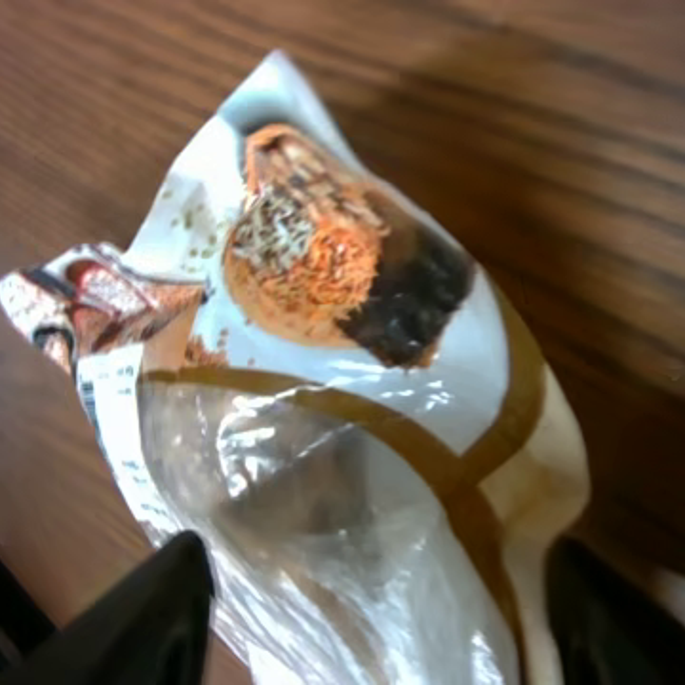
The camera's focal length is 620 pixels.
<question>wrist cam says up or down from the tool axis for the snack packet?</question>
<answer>up</answer>
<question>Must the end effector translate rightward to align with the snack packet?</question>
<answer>no</answer>
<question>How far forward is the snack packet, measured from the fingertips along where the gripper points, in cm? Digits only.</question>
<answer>1.2</answer>
